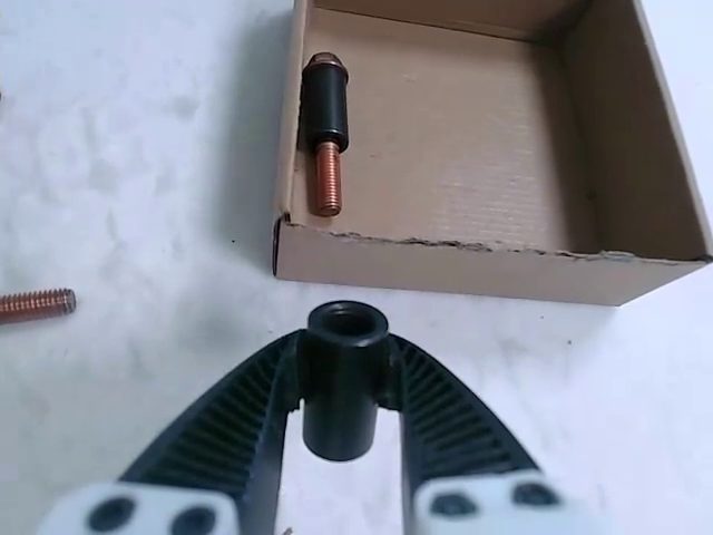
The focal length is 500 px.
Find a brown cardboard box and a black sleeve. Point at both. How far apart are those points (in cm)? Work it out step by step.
Brown cardboard box: at (447, 268), depth: about 17.9 cm
Black sleeve: at (347, 385), depth: about 12.1 cm
Offset in the image plane: about 4.4 cm
Depth offset = 17.9 - 12.1 = 5.8 cm
Distance = sqrt(offset in the image plane^2 + depth offset^2) = sqrt(4.4^2 + 5.8^2) = 7.3 cm
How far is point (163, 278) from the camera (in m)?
0.19
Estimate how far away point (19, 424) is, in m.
0.16
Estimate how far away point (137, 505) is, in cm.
7.3
